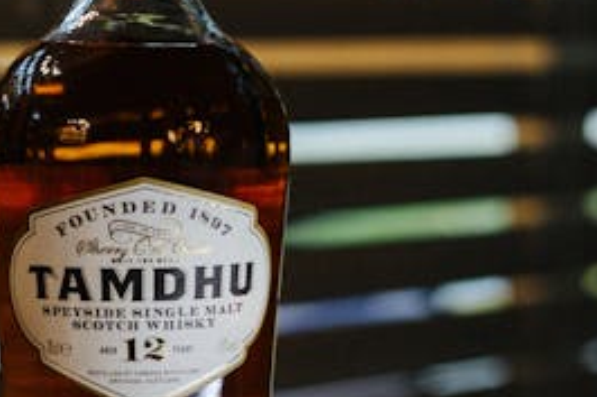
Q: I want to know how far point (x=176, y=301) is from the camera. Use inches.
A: ~34.6 inches.
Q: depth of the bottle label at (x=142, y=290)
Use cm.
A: ~87.6 centimeters.
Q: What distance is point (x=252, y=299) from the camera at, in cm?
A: ~89.3 centimeters.
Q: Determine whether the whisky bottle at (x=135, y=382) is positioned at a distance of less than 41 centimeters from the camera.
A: No.
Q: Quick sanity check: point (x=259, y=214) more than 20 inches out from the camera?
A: Yes.
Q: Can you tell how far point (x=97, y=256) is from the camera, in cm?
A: ~87.6 centimeters.
